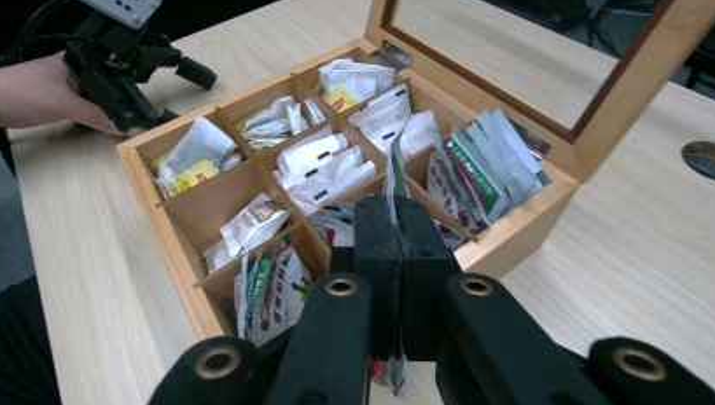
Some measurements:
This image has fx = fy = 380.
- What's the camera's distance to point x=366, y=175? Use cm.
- 25.0 centimetres.
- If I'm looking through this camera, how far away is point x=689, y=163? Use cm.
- 34.0 centimetres.
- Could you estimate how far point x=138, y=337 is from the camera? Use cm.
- 26.5 centimetres.
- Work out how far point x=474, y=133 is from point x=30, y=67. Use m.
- 0.395 metres.
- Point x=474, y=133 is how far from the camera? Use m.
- 0.252 metres.
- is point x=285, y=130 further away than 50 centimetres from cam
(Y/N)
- N.
